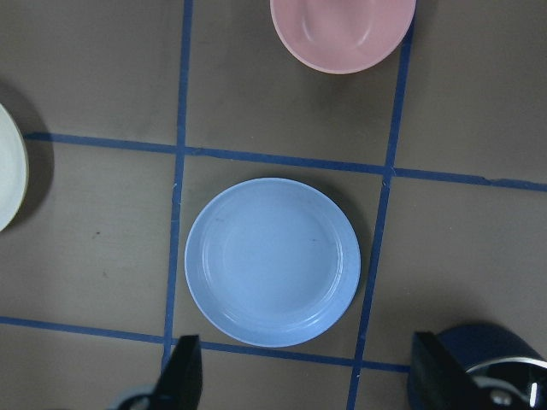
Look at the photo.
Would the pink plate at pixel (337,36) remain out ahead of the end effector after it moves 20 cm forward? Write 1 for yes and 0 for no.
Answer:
1
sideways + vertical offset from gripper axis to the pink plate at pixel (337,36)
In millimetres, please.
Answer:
The alignment correction needed for the pink plate at pixel (337,36) in the gripper's own frame is 53 mm right and 206 mm up.
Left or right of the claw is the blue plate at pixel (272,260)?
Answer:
From what I can see, left.
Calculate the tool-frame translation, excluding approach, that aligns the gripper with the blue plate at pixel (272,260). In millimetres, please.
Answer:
The gripper should go 17 mm left and 44 mm down.
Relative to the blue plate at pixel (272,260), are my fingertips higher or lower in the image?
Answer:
In the image, the fingertips appear lower than the blue plate at pixel (272,260).
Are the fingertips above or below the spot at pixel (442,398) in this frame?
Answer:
In the frame, the fingertips are above the spot at pixel (442,398).
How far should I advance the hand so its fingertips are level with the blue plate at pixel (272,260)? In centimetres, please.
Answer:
About 31.4 cm, forward only.
